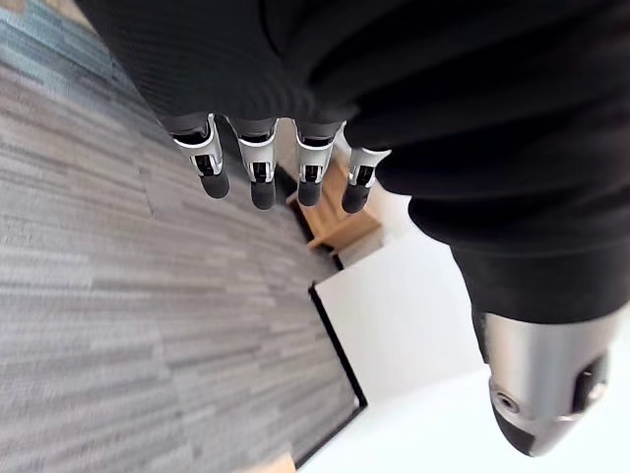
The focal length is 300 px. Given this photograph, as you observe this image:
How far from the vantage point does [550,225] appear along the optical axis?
0.170ft

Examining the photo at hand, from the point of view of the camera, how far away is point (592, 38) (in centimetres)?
3.7

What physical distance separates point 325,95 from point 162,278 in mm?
804

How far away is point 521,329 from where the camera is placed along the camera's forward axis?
4.07 inches

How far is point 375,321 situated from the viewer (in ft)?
4.50

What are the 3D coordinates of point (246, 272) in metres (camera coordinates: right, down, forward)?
(-0.253, 0.089, 1.001)

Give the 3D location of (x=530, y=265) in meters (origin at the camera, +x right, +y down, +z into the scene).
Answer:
(0.055, 0.005, 0.079)

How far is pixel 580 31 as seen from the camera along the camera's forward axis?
0.121ft

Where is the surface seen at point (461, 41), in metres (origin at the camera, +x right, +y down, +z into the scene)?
(0.020, -0.029, 0.043)

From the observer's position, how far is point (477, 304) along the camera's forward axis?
0.361 feet

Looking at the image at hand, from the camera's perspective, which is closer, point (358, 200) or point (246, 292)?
point (358, 200)

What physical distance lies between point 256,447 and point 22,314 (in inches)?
22.04

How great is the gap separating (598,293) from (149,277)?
810 millimetres

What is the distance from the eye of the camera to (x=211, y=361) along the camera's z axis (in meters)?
0.74

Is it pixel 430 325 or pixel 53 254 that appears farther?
pixel 430 325

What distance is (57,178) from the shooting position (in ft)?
2.19

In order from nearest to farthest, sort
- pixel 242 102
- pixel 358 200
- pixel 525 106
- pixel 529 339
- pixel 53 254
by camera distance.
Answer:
pixel 525 106 → pixel 242 102 → pixel 529 339 → pixel 358 200 → pixel 53 254

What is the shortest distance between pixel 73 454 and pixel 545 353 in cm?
66.4

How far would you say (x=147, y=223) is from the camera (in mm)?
792

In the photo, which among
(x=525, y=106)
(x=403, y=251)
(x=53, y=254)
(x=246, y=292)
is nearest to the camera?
(x=525, y=106)

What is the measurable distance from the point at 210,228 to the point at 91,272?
381mm

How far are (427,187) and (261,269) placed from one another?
3.393 feet
